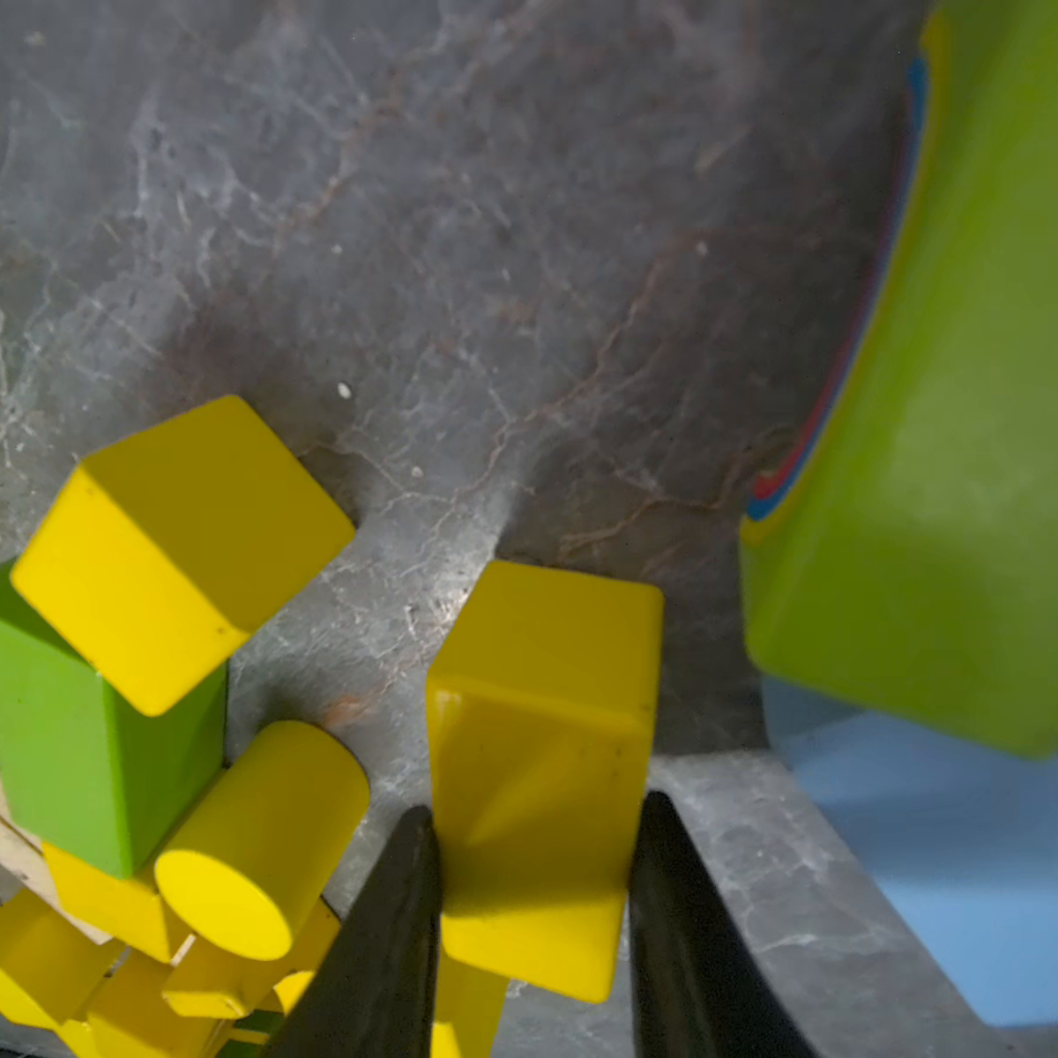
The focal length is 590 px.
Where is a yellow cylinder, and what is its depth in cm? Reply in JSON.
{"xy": [249, 861], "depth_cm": 10.8}
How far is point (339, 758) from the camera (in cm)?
12.9
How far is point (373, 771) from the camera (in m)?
0.133
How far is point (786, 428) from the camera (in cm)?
7.7
